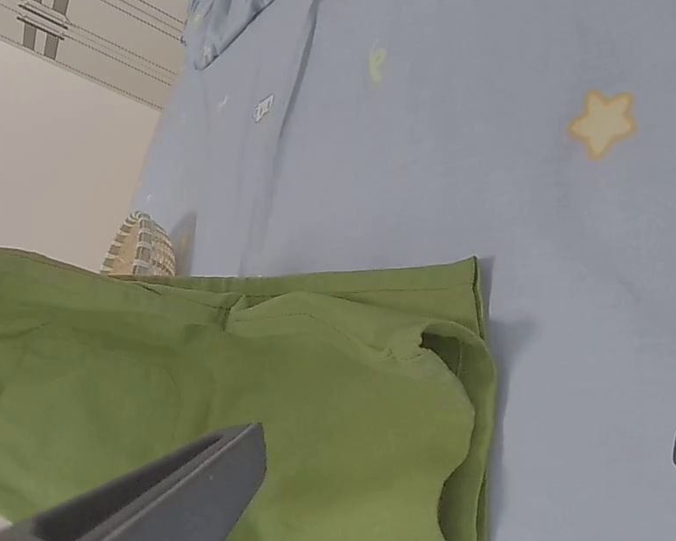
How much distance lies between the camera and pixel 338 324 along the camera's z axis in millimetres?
254

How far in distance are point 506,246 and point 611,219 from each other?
54 mm

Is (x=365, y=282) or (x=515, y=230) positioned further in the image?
(x=365, y=282)

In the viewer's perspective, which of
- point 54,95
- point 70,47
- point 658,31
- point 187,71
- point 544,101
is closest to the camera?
point 658,31

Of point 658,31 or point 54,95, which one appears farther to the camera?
point 54,95

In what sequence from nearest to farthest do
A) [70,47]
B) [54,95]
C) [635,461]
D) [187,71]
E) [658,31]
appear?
[635,461], [658,31], [187,71], [70,47], [54,95]

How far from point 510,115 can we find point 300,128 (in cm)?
25.9

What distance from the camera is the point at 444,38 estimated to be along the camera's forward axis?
0.948 ft

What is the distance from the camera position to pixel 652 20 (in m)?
0.16

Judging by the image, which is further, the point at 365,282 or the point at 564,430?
the point at 365,282

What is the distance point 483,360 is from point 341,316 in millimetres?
85

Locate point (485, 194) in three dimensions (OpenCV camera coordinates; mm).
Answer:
(76, -39, 225)

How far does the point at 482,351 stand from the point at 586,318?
0.05 m

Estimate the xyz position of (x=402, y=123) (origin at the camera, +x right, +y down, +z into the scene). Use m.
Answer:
(0.043, -0.102, 0.302)

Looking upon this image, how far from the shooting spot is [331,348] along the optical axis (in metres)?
0.27

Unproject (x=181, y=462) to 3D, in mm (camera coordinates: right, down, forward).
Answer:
(-31, 36, 85)

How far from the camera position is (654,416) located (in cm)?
13.3

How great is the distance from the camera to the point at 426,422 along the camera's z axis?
209 millimetres

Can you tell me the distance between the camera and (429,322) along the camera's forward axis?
205mm

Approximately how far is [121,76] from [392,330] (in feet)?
7.92

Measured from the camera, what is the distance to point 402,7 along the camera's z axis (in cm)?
34.9

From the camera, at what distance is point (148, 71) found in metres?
2.05

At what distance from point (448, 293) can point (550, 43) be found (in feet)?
0.49
